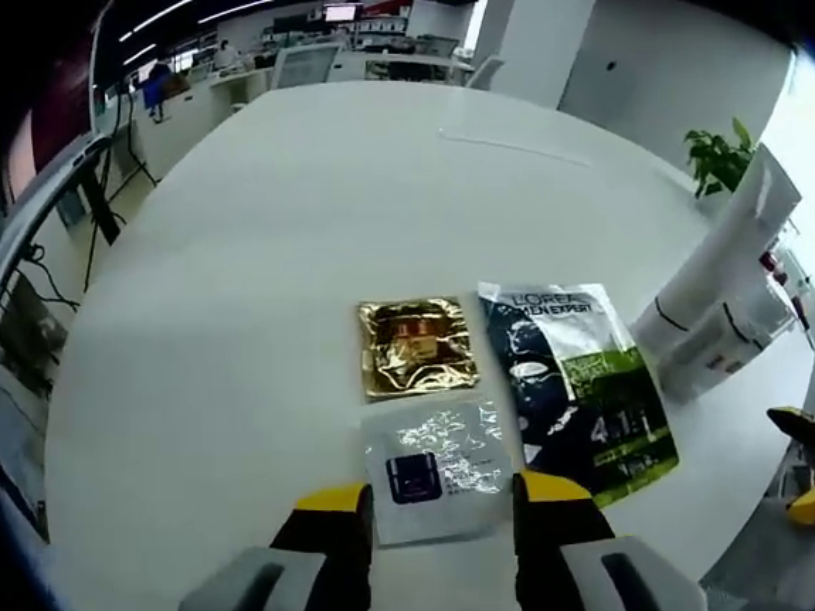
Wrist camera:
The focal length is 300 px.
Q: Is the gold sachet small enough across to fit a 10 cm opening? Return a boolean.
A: True
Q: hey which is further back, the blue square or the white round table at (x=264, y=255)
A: The white round table
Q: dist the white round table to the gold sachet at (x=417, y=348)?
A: ~14.2 cm
